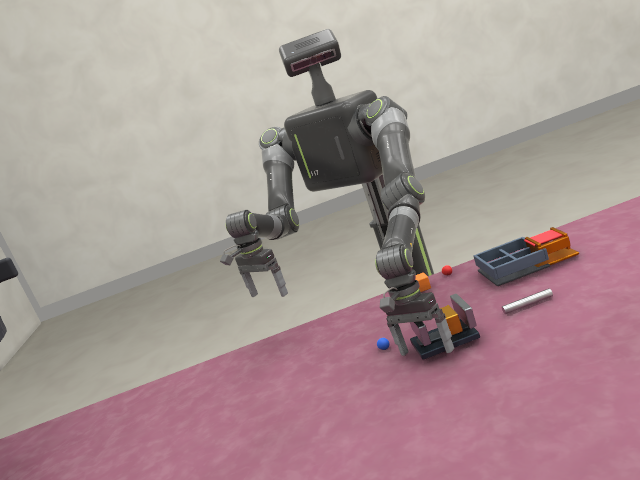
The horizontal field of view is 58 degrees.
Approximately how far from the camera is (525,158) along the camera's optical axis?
5.727 m

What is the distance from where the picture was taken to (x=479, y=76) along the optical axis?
677.8 cm

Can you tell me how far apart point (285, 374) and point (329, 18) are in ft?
18.619

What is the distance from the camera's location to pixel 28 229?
21.425 feet

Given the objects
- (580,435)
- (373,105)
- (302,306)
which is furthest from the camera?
(302,306)

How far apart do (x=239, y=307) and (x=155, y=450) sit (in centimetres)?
321.3

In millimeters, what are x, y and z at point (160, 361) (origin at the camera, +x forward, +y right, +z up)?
(4053, -1113, -848)

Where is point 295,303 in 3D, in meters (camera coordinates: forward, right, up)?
(4.212, -0.178, -0.461)

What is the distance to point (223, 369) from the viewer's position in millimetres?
1598

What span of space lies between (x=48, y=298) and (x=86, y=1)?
3.321m

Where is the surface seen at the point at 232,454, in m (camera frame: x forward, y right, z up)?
(1.208, -0.182, -0.446)

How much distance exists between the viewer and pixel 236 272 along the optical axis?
213.74 inches

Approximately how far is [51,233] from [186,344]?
327.4cm

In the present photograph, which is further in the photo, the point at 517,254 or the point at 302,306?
the point at 302,306

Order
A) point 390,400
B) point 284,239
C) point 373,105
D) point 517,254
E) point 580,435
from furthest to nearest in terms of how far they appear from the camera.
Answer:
point 284,239 → point 373,105 → point 517,254 → point 390,400 → point 580,435

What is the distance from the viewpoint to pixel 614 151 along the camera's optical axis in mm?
4994

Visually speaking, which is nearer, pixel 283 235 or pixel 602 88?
pixel 283 235

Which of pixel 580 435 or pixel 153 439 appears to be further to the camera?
pixel 153 439

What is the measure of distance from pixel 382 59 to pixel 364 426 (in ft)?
19.625

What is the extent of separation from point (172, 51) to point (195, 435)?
5.682 metres

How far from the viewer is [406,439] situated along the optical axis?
1.067 metres

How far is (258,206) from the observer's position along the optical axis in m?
6.812

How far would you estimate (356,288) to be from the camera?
4.088 meters
